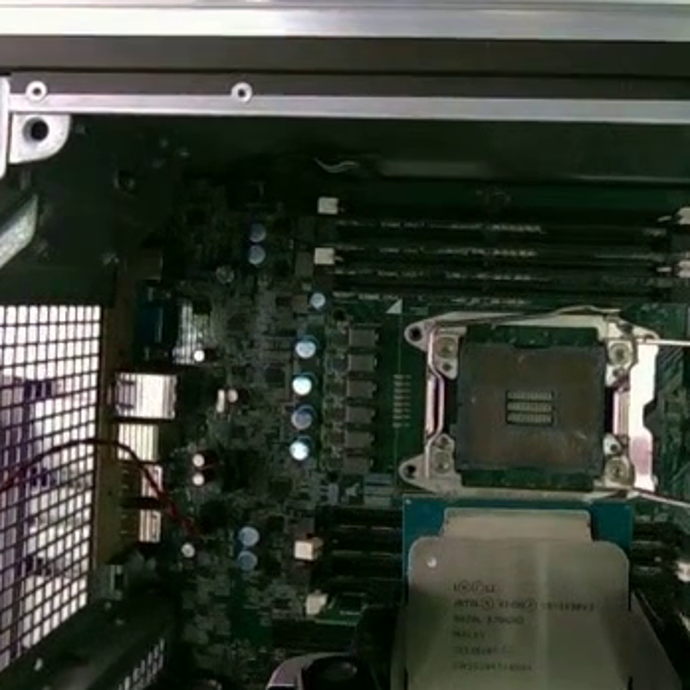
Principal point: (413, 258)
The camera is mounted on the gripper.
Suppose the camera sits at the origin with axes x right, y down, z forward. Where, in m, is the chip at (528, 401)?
(0.046, 0.058, 0.315)
